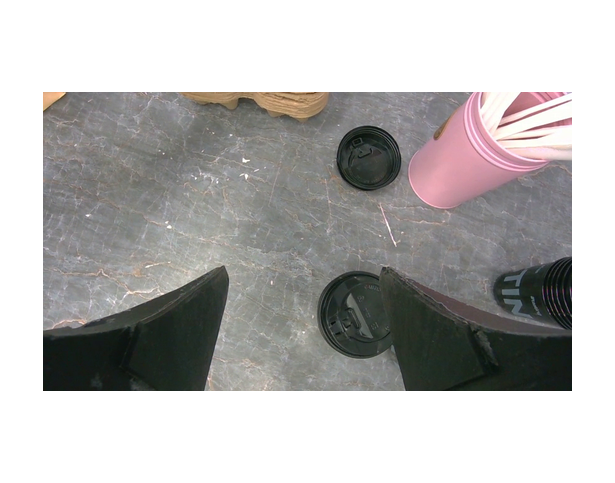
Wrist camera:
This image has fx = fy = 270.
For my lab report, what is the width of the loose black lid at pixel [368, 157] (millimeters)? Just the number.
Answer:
91
